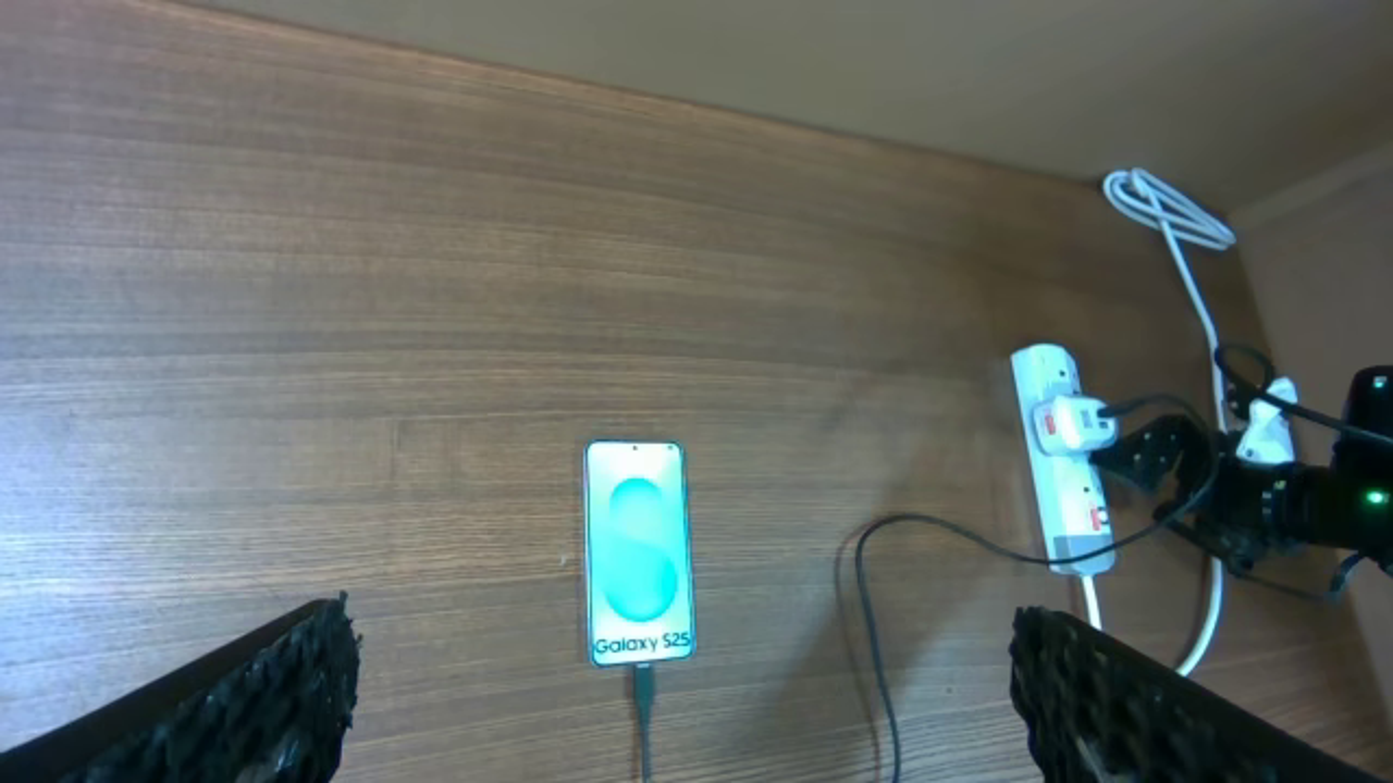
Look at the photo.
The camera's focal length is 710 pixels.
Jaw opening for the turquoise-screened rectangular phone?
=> That'd be about 7.0 cm.
